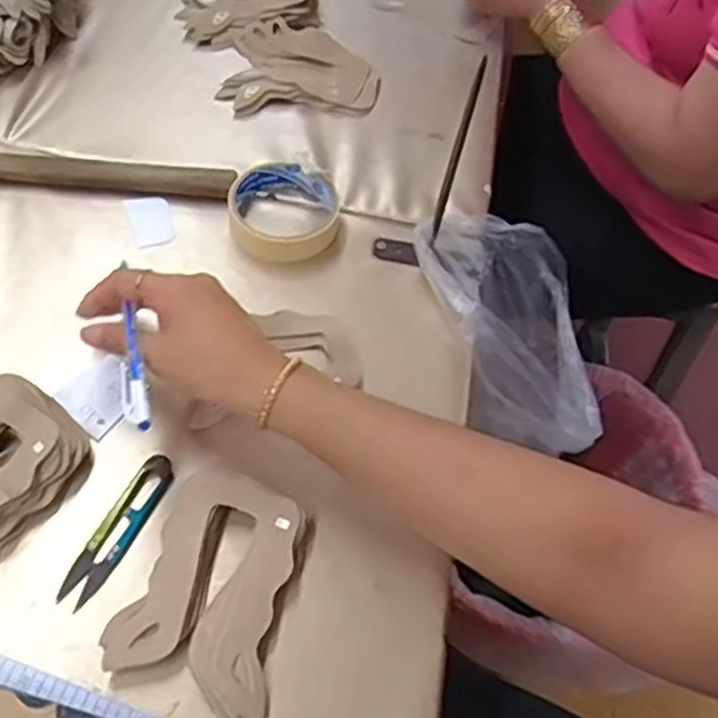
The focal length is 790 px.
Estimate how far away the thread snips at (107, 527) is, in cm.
46.4
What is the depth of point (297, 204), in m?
0.61
